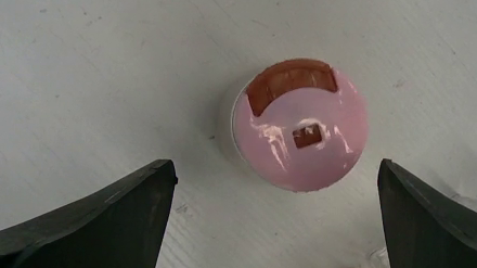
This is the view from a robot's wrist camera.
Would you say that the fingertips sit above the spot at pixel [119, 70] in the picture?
No.
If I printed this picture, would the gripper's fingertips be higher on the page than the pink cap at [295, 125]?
No.
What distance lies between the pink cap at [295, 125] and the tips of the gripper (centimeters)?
Distance from the claw tips to the pink cap at [295, 125] is estimated at 1.9 centimeters.
